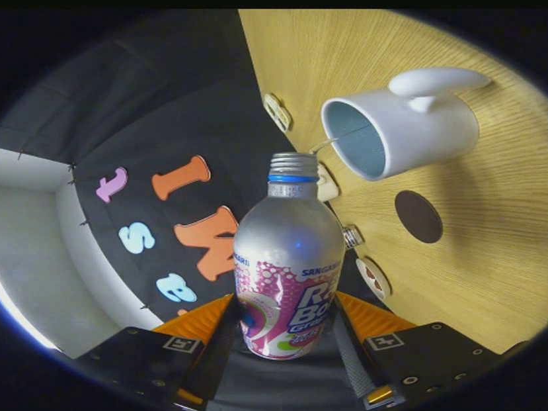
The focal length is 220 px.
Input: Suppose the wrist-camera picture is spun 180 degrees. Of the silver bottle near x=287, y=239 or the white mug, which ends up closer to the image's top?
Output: The silver bottle.
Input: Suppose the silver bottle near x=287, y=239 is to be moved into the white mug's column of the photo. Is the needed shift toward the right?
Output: Yes.
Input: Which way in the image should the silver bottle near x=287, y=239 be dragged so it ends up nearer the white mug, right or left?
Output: Right.
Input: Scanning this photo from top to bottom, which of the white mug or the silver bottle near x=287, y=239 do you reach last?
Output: The silver bottle.
